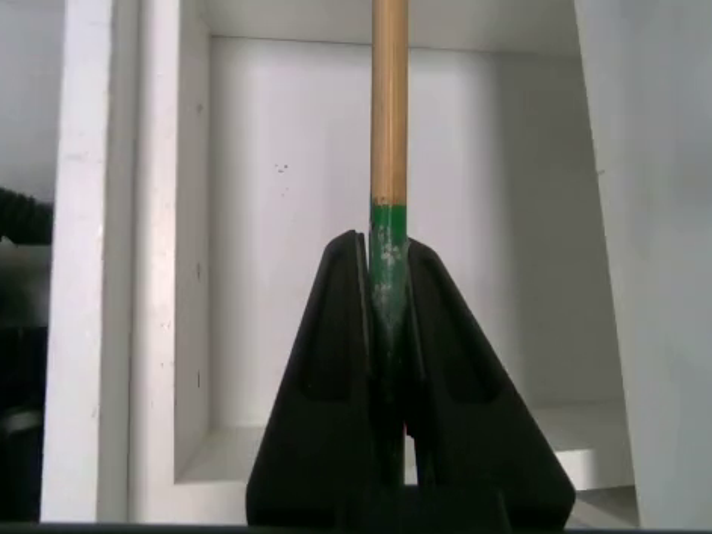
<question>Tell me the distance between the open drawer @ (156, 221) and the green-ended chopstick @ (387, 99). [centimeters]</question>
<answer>Around 14.1 centimeters</answer>
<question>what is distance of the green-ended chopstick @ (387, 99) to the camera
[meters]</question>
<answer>Around 0.109 meters</answer>
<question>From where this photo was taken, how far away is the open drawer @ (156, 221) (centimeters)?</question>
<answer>Around 21.2 centimeters</answer>
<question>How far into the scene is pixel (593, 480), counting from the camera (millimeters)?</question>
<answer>Around 229 millimeters</answer>
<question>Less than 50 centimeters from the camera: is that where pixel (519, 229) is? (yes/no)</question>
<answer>Yes</answer>
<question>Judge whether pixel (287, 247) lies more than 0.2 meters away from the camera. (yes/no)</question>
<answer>Yes</answer>
